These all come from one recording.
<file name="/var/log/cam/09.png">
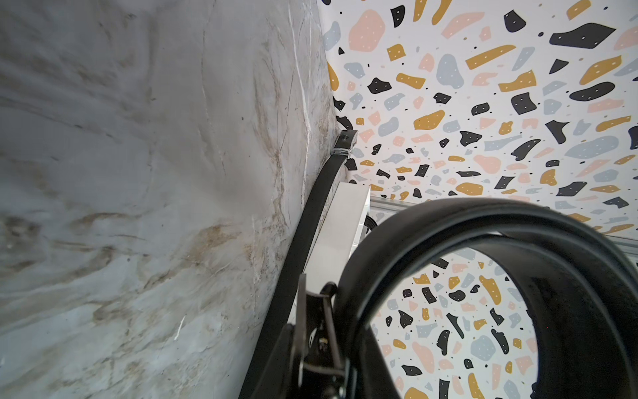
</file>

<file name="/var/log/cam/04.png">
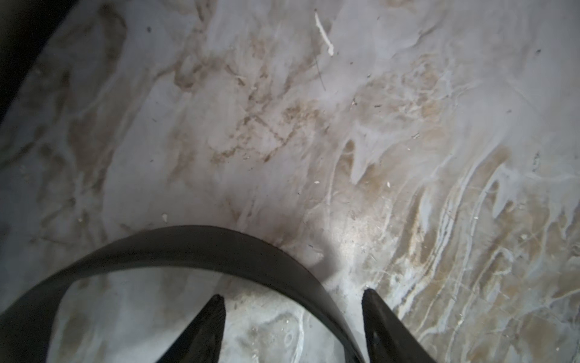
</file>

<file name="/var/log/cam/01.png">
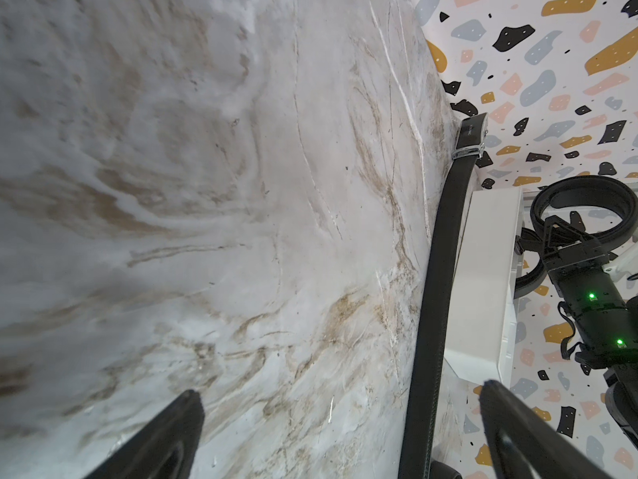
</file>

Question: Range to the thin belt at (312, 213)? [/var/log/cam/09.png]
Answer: approx. 375 mm

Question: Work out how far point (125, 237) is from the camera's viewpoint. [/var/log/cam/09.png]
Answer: approx. 133 mm

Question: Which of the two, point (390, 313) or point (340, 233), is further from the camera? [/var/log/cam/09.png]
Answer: point (390, 313)

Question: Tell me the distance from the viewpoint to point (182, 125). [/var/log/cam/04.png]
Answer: approx. 91 mm

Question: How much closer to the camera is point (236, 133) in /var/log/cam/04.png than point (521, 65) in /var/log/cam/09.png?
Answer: 240 mm

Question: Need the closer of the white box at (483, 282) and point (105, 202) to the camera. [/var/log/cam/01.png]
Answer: point (105, 202)

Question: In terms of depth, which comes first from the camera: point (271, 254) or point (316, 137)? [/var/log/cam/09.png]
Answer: point (271, 254)

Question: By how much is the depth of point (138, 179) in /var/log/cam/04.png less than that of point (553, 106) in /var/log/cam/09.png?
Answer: 281 mm

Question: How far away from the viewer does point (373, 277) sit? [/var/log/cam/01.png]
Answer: approx. 247 mm

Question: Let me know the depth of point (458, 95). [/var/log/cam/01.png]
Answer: approx. 440 mm

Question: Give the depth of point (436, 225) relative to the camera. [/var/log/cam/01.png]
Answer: approx. 363 mm

